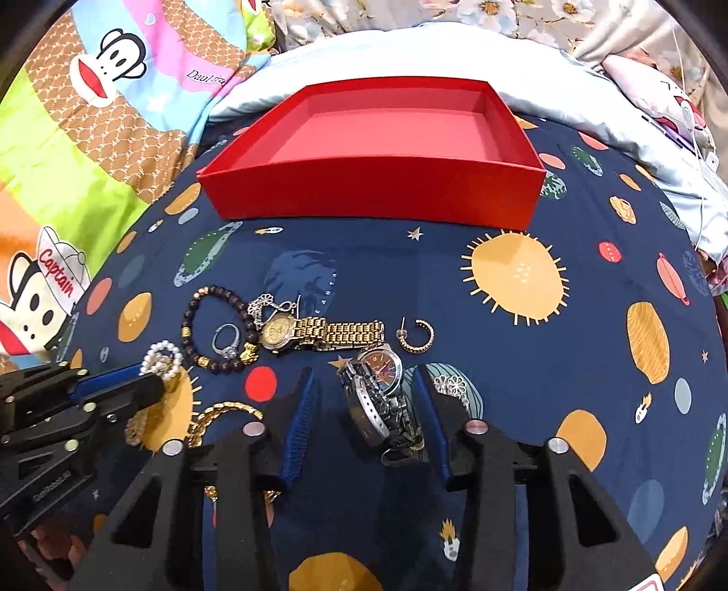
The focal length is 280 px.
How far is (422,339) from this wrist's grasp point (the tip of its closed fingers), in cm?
3.5

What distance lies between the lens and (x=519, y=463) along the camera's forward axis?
6.3 cm

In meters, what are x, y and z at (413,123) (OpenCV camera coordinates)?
(0.055, -0.208, 0.269)

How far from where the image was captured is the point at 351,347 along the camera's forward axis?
141 mm

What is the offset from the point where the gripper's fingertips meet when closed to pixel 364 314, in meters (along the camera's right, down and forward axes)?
(-0.002, -0.032, 0.021)

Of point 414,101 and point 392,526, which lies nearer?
point 392,526

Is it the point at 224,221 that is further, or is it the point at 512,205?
the point at 224,221

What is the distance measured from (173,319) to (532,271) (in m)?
0.242

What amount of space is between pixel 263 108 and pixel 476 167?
41.9 cm

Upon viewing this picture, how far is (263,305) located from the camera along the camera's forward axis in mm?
162

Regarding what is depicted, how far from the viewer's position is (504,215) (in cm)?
15.4

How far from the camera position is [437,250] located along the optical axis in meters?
0.165

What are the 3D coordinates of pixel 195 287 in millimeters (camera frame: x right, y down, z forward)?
(-126, -14, 183)

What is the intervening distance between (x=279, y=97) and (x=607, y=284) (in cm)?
48.1

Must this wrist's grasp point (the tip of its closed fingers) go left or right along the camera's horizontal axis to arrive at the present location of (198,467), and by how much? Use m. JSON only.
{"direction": "left", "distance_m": 0.050}

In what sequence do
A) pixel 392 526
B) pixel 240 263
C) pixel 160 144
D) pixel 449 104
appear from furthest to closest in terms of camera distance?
pixel 160 144, pixel 449 104, pixel 240 263, pixel 392 526

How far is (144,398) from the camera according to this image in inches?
4.38

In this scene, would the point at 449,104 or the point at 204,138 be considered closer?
the point at 449,104

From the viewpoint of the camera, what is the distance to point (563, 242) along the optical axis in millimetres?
157

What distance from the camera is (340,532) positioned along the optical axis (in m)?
0.095

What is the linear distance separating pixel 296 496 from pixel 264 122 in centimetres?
31.3

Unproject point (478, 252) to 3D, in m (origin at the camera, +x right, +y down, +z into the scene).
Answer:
(0.069, -0.033, 0.160)

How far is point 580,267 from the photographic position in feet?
0.476

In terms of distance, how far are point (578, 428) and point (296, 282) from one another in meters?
0.178

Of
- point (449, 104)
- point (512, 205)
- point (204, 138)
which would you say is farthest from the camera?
point (204, 138)

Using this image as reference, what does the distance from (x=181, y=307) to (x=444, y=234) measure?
0.190 m

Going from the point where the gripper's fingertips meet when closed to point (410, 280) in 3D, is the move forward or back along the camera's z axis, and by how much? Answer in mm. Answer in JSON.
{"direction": "forward", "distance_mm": 28}
